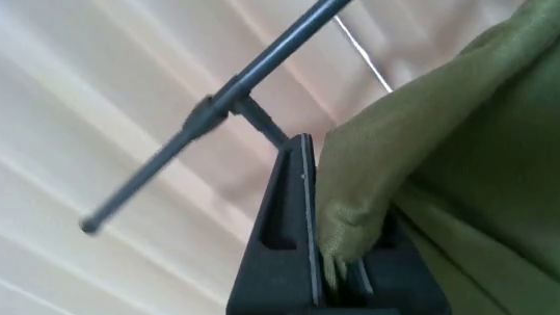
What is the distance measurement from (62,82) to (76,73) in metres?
0.04

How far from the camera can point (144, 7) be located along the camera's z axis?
20.28 inches

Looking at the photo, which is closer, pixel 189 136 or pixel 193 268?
pixel 189 136

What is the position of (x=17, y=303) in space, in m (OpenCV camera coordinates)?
(-0.664, 0.369, 0.872)

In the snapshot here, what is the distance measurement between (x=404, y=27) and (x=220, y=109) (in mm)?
350

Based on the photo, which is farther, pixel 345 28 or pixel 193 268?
pixel 193 268

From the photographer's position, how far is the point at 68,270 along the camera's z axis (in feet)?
2.67

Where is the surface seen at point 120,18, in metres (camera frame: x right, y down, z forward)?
(-0.245, -0.213, 0.531)

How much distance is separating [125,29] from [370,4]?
38.0cm

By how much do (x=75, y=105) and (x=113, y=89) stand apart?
0.09 m

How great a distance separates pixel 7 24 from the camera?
0.53 meters

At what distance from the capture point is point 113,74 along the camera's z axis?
568 mm

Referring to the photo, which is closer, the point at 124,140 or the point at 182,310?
the point at 124,140

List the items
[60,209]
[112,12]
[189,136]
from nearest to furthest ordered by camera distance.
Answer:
[189,136]
[112,12]
[60,209]

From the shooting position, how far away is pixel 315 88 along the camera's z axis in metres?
0.62

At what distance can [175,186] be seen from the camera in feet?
2.25

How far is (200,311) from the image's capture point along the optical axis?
0.91 m

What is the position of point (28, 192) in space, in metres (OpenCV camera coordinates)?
(-0.505, 0.071, 0.695)

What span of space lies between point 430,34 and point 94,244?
80.6cm

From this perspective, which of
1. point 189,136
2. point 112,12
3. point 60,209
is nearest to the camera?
point 189,136

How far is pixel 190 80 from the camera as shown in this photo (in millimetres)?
582

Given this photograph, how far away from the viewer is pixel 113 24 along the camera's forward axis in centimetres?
53.8

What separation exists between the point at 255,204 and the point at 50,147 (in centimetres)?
39.8
